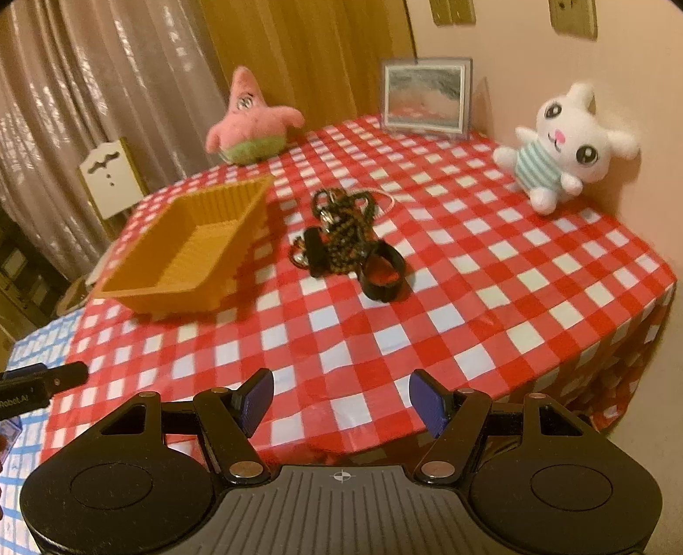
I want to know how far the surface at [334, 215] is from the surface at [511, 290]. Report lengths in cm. 25 cm
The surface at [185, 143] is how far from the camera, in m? 1.52 m
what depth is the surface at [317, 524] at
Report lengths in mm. 41 mm
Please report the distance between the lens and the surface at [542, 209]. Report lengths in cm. 36 cm
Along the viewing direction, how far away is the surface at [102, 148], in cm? 130 cm
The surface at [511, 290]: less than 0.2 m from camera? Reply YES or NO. NO
